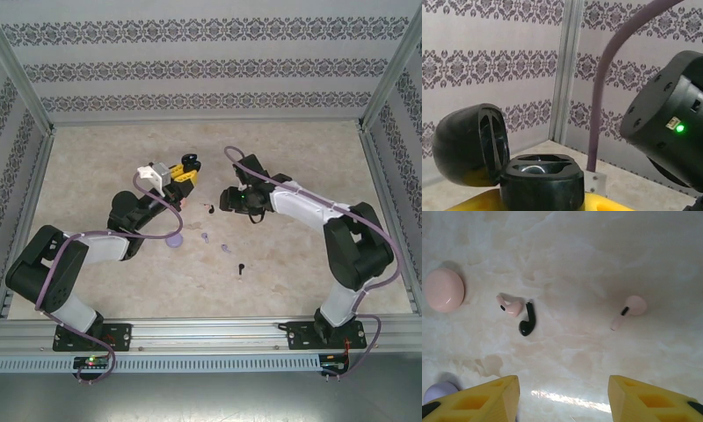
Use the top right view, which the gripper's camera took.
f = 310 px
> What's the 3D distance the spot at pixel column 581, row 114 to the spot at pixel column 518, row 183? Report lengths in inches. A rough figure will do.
31in
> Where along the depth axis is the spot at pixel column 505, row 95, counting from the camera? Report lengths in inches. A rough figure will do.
28in
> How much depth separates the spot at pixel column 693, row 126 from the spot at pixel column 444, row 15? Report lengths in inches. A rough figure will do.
14in
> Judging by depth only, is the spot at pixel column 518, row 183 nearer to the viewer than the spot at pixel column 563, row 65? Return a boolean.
True
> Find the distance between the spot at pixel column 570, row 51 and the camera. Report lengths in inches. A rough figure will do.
33in
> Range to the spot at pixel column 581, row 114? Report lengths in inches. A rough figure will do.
34in
